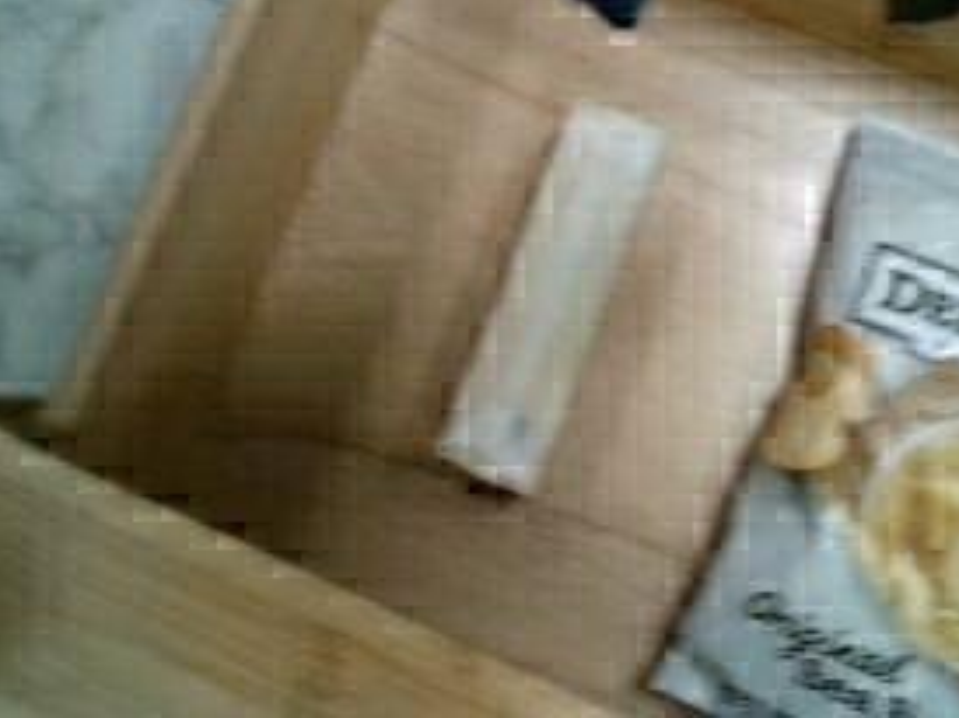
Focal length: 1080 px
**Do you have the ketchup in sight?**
Nope.

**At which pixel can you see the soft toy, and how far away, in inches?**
Not visible.

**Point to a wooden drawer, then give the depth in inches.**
(320, 229), 14.1 inches

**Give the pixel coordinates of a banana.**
No banana visible.

